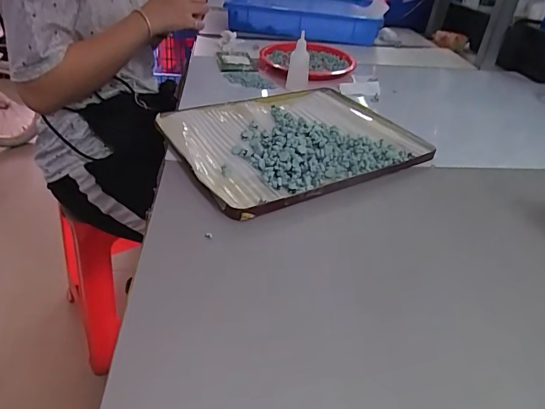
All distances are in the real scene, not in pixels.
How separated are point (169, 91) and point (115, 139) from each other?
6.20 inches

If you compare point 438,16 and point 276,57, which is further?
point 438,16

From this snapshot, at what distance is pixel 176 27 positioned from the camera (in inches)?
31.72

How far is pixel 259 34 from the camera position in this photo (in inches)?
39.77

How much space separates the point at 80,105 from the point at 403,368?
27.55 inches

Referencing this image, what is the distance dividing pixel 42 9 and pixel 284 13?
571 mm

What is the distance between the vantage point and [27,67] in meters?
0.65

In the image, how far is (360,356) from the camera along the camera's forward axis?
0.40 m

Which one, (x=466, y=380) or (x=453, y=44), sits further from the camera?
(x=453, y=44)

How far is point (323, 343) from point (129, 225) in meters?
0.54

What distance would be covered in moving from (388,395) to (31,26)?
665mm

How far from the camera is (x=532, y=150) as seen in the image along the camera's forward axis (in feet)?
2.72

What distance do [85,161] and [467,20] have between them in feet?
3.33

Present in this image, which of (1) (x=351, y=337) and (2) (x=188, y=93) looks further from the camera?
(2) (x=188, y=93)

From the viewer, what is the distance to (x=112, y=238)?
0.88 metres

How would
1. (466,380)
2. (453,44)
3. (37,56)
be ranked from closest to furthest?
(466,380) → (37,56) → (453,44)

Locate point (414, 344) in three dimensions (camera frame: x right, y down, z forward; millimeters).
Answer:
(134, 131, 394)

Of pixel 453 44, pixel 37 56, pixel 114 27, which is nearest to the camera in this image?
pixel 37 56

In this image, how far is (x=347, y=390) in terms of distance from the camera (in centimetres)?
39.3

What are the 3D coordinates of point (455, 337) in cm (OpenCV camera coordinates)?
(16.8, 12.2, 38.6)

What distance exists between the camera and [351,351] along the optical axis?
401mm

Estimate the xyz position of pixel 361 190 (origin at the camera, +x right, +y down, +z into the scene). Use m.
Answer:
(0.100, -0.016, 0.475)

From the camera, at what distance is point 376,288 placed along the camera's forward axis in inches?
16.24
